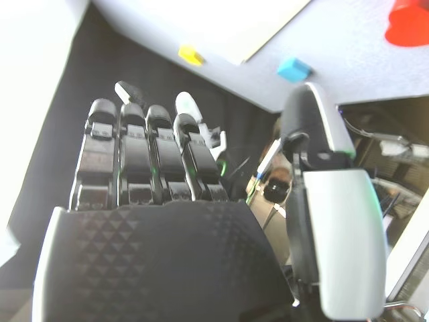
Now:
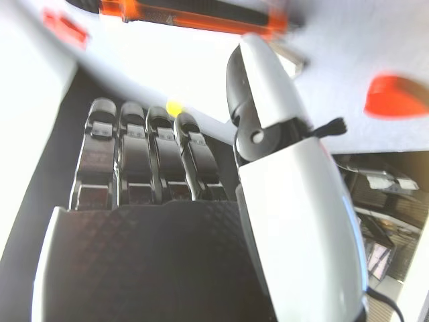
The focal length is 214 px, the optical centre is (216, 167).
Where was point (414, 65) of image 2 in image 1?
out of view
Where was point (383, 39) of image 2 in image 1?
out of view
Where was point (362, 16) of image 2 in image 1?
out of view
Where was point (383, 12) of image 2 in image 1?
out of view
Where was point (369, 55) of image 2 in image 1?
out of view
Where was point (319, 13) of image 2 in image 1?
out of view
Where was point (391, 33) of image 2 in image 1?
out of view
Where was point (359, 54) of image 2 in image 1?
out of view
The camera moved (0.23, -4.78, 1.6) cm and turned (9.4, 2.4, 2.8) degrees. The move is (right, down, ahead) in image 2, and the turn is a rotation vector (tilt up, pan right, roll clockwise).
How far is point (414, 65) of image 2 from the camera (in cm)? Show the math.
In image 1: out of view, so can't triangulate
Depth ≈ 15.8 cm
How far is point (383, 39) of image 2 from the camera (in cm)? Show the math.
In image 1: out of view, so can't triangulate
Depth ≈ 14.9 cm
